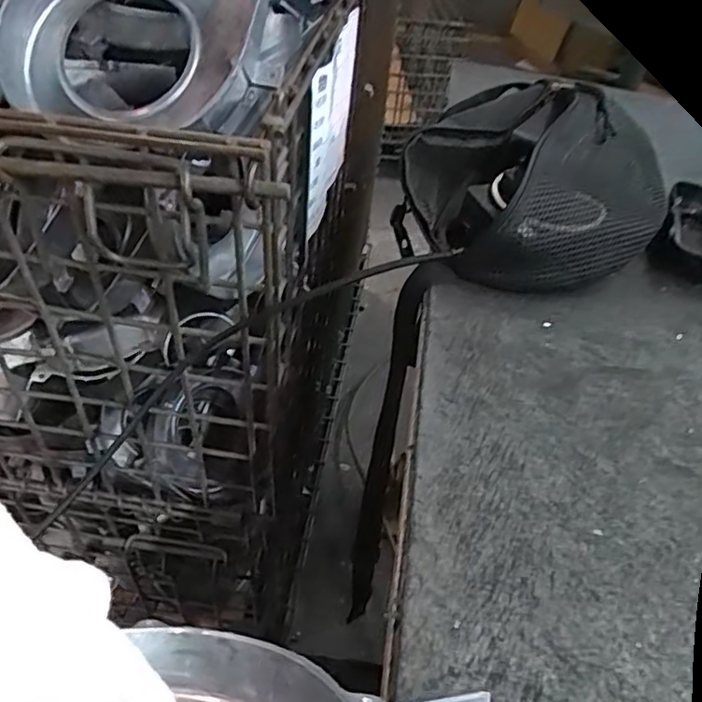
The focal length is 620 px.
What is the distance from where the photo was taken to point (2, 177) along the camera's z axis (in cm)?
35.3

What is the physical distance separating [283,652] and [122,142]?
0.887ft

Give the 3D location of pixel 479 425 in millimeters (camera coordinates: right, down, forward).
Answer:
(69, 40, 335)

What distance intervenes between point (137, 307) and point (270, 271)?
4.91 inches

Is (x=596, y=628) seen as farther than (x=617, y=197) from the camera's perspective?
No

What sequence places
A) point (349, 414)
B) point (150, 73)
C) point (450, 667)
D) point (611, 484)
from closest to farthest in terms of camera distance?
point (450, 667) → point (611, 484) → point (150, 73) → point (349, 414)

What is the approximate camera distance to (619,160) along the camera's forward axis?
459 millimetres

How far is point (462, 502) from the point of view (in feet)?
0.989

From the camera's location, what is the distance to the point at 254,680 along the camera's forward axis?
0.266 meters

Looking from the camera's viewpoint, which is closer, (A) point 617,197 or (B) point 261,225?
(B) point 261,225

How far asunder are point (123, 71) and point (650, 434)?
464mm

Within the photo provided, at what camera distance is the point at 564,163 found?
428 millimetres

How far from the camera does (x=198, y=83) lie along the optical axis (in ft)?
1.269

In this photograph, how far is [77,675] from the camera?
16.2 cm

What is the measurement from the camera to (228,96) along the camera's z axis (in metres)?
0.360

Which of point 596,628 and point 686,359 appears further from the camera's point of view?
point 686,359

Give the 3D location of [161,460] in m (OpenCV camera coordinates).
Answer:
(-0.186, 0.108, 0.609)

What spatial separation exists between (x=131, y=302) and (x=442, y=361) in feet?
0.824

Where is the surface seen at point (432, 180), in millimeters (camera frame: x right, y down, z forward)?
(62, -130, 473)

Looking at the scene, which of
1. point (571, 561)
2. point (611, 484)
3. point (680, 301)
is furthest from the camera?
point (680, 301)

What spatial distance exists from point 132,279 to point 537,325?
0.944 ft

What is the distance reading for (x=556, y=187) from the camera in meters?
0.416

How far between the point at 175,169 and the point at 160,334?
19.0 centimetres
